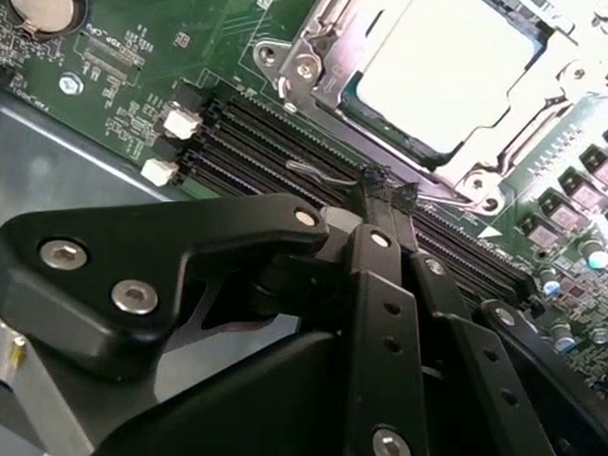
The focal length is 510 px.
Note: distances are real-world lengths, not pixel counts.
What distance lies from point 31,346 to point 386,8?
124mm

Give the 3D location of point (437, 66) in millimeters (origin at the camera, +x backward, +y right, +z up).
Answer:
(-150, 40, 49)

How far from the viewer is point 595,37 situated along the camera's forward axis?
0.14 m

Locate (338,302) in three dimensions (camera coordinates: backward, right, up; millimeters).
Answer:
(-100, 7, -15)

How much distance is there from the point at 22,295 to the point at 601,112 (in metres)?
0.17

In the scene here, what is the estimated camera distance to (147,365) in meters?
0.07

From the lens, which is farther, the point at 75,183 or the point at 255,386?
the point at 75,183

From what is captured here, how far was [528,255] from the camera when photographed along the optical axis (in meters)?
0.19

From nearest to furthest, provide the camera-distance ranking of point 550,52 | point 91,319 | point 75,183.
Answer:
point 91,319 < point 550,52 < point 75,183

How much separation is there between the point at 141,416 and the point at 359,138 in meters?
0.13

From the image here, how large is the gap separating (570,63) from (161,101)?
13.2 centimetres

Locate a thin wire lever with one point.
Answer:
[308,169]

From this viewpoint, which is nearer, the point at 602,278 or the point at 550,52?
the point at 550,52

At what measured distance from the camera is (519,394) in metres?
0.08

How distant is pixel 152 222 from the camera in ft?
0.29

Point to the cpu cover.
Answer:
[313, 14]

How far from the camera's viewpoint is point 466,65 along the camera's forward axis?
14.9 cm

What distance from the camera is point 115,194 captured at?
18.6 cm

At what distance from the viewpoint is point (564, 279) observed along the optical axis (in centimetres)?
19.1
